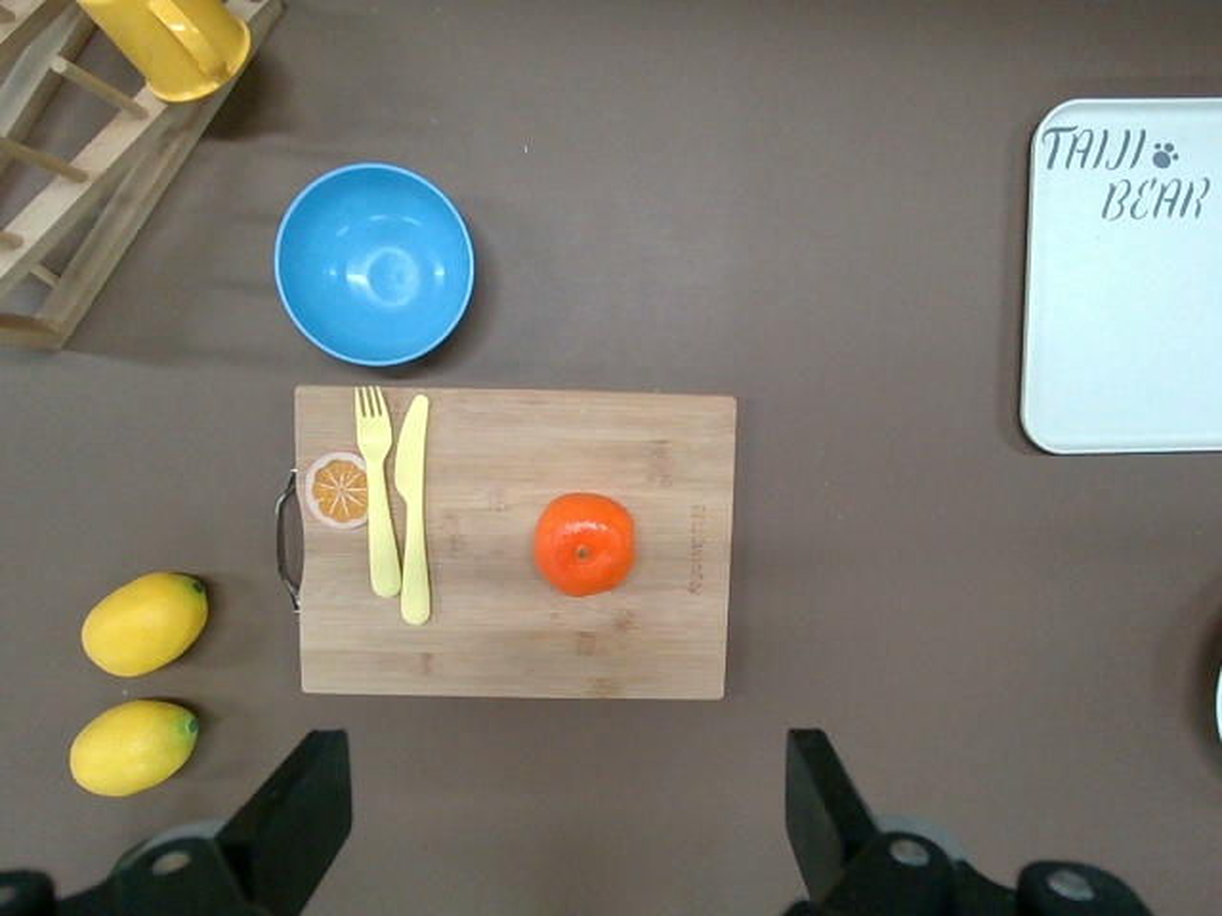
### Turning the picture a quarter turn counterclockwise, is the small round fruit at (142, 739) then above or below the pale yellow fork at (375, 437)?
Below

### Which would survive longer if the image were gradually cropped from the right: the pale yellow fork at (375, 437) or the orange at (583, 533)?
The pale yellow fork

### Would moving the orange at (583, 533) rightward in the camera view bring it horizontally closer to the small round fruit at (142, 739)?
No

